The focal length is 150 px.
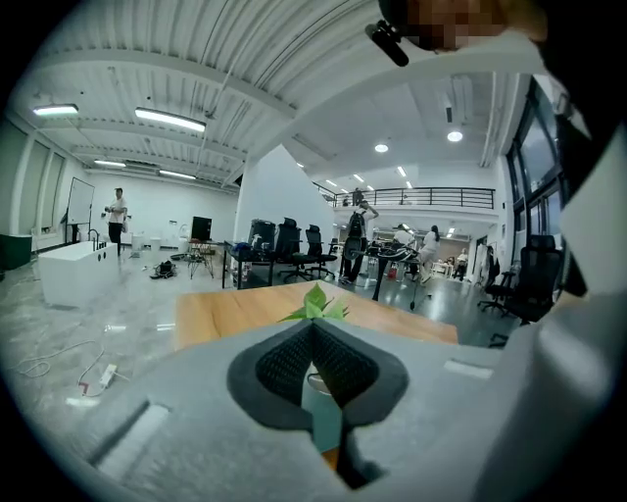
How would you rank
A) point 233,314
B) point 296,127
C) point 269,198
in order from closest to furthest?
point 233,314 < point 296,127 < point 269,198

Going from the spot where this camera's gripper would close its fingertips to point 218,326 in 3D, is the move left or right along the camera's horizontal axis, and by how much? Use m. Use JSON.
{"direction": "left", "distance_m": 0.348}

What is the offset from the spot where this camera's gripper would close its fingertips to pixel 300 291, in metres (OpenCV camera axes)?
(-0.095, 0.225, 0.824)

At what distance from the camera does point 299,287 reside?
100.8 centimetres

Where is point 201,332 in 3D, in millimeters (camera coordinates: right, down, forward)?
(-375, 282, 384)

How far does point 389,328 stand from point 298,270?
219.0cm

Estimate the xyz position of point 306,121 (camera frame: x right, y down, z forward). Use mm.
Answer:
(-103, -1746, 1646)

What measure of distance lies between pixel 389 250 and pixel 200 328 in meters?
1.52

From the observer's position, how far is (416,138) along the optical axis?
4.39 m

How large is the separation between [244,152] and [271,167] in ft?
2.90

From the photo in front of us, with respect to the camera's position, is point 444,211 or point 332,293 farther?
point 444,211

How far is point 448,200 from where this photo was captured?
469.2cm

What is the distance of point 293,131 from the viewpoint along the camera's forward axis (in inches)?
75.00

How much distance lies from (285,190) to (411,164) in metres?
6.17

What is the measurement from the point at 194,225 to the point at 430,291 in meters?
5.50

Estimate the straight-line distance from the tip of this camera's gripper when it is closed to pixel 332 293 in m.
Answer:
0.91

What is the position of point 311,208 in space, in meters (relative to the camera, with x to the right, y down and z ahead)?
(-0.098, -1.502, 5.356)

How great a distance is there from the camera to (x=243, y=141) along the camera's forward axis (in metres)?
2.51

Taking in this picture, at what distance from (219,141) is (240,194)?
131.4 cm

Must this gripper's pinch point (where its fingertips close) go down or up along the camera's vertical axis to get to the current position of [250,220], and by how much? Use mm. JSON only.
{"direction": "up", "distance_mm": 690}

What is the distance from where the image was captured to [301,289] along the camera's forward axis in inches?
38.51

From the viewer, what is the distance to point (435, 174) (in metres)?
5.16

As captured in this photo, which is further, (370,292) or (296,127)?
(370,292)

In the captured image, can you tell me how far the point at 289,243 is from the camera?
2.44 m

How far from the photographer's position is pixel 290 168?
4.35m

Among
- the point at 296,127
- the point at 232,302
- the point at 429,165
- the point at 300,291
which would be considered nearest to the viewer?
the point at 232,302

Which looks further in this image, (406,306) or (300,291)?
(406,306)
